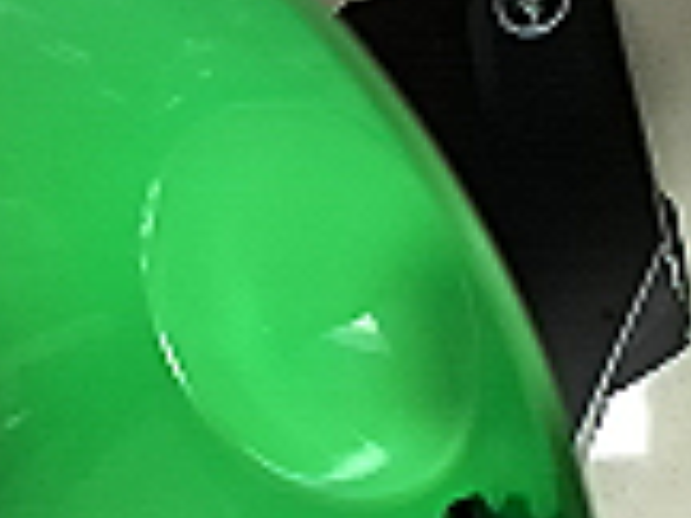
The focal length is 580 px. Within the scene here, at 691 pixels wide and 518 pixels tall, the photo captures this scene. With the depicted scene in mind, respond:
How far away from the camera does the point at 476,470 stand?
131 mm

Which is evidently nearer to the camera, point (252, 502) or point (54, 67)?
point (54, 67)

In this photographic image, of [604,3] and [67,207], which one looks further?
[604,3]

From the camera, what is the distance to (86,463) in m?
0.178

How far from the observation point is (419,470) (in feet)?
0.497

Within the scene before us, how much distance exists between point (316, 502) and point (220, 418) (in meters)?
0.038

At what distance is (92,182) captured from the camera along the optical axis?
0.164 meters

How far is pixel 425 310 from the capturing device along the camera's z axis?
0.142 metres

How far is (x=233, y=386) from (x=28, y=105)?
91mm

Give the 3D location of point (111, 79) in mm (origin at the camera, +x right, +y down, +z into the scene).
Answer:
(-55, -43, 145)

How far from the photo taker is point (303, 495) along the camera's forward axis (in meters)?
0.171

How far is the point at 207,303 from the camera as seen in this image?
171 mm

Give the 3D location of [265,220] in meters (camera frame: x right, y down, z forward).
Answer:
(-0.021, -0.010, 0.157)

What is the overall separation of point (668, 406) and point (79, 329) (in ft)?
2.189

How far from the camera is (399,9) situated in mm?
477

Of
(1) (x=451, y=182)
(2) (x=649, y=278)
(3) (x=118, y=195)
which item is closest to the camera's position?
(1) (x=451, y=182)

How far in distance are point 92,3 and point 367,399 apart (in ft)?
0.373
